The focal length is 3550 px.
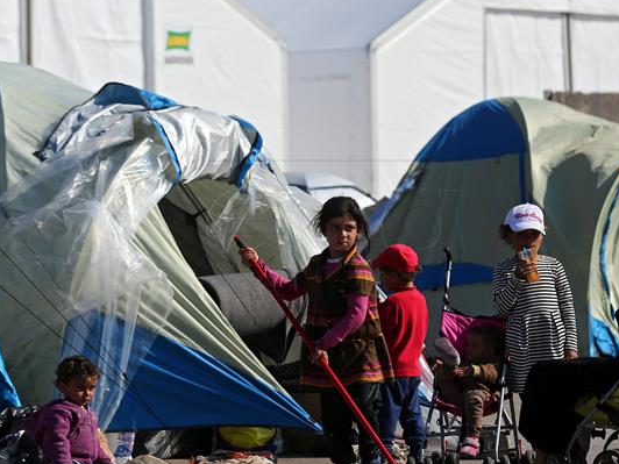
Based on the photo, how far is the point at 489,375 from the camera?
1844cm

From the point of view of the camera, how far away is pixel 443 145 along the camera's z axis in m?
30.7

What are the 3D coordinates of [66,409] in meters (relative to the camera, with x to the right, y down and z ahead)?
(-1.19, 0.87, 17.39)

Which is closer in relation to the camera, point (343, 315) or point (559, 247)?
point (343, 315)

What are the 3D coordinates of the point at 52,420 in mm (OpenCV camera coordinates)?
(-1243, 913, 17202)

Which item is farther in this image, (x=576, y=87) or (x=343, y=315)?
(x=576, y=87)

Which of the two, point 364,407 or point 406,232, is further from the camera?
point 406,232

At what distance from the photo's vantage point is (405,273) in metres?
18.6

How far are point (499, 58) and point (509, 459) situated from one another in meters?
32.0

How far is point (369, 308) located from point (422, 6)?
30387 millimetres

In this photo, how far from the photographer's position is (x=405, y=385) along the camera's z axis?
1842 cm

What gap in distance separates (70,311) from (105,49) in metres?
22.7

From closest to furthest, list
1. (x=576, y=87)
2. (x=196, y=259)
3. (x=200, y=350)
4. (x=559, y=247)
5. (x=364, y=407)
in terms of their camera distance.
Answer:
(x=364, y=407), (x=200, y=350), (x=196, y=259), (x=559, y=247), (x=576, y=87)

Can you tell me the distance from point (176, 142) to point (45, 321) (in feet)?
5.36

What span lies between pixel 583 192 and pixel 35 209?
897 centimetres

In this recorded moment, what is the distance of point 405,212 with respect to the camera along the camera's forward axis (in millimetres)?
30776

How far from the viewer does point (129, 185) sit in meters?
20.4

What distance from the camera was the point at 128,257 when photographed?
65.0 ft

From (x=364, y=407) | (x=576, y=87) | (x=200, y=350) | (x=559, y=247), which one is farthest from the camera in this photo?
(x=576, y=87)

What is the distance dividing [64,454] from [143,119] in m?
4.24

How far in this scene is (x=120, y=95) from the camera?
22597mm

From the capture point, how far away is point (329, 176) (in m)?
43.6

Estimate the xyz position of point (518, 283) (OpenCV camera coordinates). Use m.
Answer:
(1.06, 0.26, 17.98)
